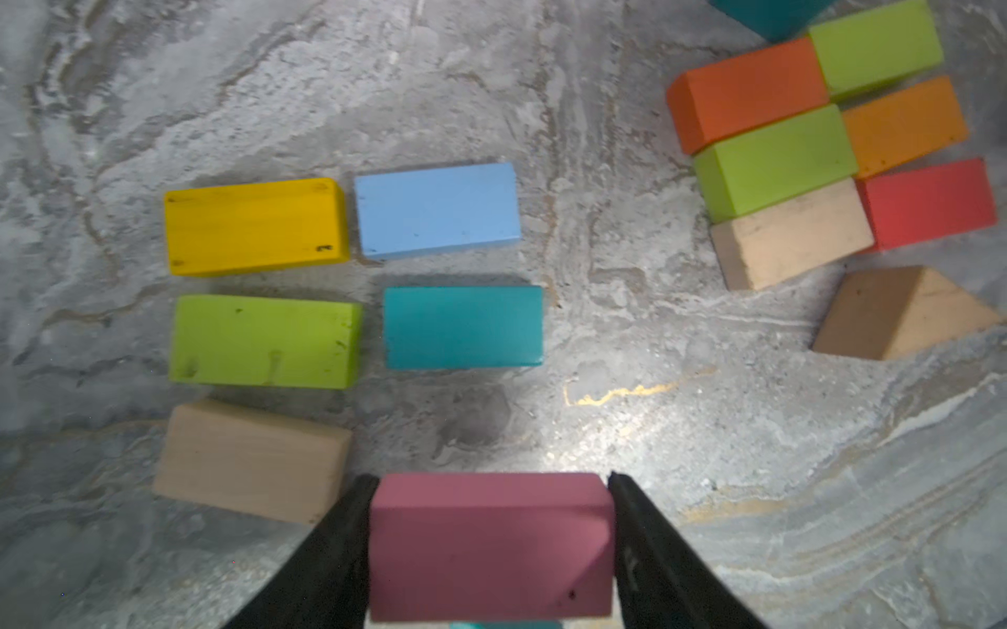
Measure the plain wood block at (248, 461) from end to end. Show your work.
Real size ≈ 6.1 cm
Edges: (164, 443), (342, 481)
Size in the image = √((342 - 164)² + (481 - 443)²) = 182 px
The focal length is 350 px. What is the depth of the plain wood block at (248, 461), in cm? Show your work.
Depth = focal length · real size / size in the image = 350 · 6.1 / 182 = 11.7 cm
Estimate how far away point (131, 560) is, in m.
0.133
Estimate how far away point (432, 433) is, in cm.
14.4
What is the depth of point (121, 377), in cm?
13.5
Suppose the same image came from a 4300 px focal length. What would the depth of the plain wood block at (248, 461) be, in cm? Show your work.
Depth = focal length · real size / size in the image = 4300 · 6.1 / 182 = 144.1 cm
